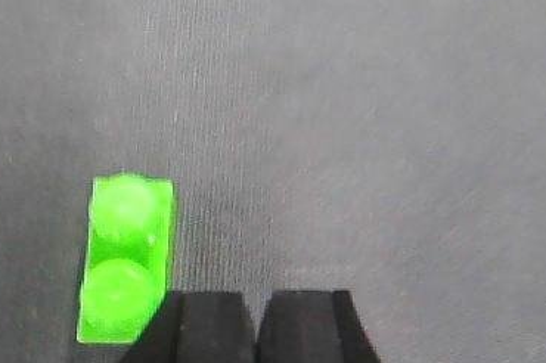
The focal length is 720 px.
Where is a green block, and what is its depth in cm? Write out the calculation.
Location: (129, 260)
Edge pixels: (118, 341), (136, 175)
Size in the image = √((136 - 118)² + (341 - 175)²) = 167 px
Actual size ≈ 6.2 cm
Distance = focal length · actual size / size in the image = 720 · 6.2 / 167 = 26.7 cm
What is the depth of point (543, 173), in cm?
34.0
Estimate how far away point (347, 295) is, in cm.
10.8
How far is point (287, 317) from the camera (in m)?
0.102
